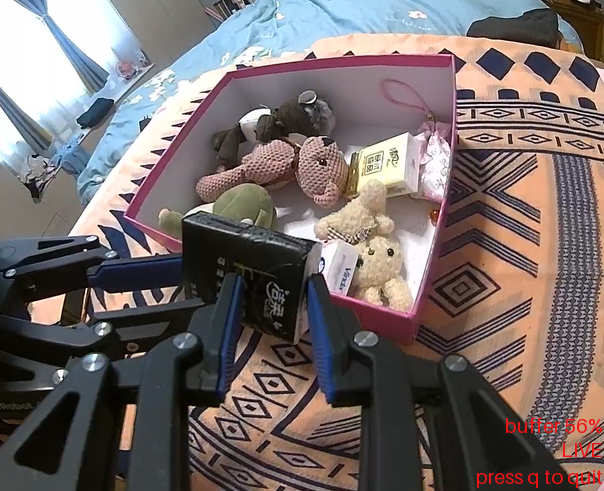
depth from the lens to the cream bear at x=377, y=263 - 0.239 metres
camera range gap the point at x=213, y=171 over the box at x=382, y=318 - 0.211 metres
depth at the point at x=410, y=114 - 0.303 metres
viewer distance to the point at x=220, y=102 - 0.355 metres
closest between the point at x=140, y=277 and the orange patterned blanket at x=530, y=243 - The point at x=140, y=277
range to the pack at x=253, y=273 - 0.125 metres
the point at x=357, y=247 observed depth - 0.251 metres
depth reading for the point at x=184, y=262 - 0.137 metres
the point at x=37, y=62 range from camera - 1.293 metres
